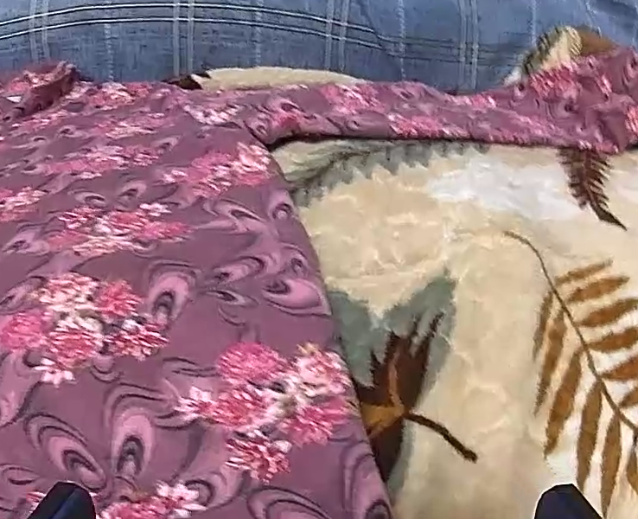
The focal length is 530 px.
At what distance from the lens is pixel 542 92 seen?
1.543 ft

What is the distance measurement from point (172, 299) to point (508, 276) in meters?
0.155

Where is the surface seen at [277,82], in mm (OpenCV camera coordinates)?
(-39, -173, 497)

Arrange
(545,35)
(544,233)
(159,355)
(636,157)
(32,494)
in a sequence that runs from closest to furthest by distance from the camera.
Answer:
(32,494) < (159,355) < (544,233) < (636,157) < (545,35)

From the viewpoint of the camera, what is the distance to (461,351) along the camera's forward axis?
0.218m

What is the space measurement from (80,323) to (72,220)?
81mm

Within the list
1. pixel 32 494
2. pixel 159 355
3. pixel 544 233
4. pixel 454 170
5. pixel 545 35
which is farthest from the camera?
pixel 545 35

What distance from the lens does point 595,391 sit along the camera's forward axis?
216mm

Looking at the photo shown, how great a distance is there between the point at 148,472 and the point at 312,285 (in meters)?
0.103

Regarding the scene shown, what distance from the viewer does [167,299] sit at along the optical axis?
21.4 cm

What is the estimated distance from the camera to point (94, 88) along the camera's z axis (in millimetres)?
457

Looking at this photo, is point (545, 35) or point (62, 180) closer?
point (62, 180)

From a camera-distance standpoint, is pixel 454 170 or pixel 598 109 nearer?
pixel 454 170

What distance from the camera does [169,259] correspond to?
0.231 m

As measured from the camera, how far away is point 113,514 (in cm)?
15.3

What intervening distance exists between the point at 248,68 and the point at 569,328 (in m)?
0.405

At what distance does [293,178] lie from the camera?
12.71 inches

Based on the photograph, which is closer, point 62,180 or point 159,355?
point 159,355

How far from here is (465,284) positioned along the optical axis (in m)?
0.243

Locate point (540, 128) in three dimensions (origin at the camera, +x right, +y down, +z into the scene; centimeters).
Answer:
(19.4, -12.0, 43.2)

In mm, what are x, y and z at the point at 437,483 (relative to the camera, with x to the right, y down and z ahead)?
(44, 81, 180)

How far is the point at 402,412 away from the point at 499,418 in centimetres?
4.1

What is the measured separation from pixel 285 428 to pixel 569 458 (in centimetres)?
11.9
